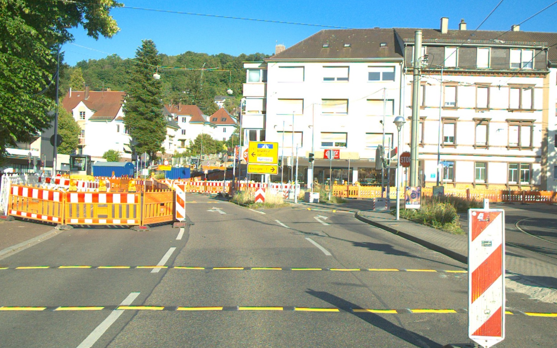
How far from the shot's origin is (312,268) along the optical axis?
8.89 m

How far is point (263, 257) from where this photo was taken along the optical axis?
10065 mm

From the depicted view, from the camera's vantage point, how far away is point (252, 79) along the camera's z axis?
51.2m

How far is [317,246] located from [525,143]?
42.3m

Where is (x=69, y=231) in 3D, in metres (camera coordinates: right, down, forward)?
(-5.85, 1.53, 14.55)

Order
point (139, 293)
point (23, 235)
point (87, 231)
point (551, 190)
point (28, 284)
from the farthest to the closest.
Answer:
point (551, 190) > point (87, 231) > point (23, 235) > point (28, 284) > point (139, 293)

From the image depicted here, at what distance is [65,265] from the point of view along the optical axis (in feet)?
29.5

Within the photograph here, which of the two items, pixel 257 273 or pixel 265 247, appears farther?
pixel 265 247

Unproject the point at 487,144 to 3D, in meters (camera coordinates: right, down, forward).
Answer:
(19.11, -2.58, 47.39)

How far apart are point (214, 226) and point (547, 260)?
9630mm

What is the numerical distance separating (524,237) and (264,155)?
15.7 meters

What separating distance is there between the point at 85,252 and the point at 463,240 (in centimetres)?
896

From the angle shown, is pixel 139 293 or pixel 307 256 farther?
pixel 307 256

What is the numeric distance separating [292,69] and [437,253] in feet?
132

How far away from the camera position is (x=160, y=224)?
1699cm

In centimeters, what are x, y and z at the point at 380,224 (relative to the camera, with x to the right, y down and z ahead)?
(350, 163, 1767)

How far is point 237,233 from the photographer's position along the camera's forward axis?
47.6 ft

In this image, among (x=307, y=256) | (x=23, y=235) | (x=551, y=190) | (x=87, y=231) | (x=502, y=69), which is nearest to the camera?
(x=307, y=256)

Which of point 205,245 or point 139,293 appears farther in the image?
point 205,245

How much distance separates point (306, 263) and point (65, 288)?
4211mm

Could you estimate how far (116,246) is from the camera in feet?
37.5

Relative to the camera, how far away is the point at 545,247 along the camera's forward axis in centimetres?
1389

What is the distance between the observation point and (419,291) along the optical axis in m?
7.15
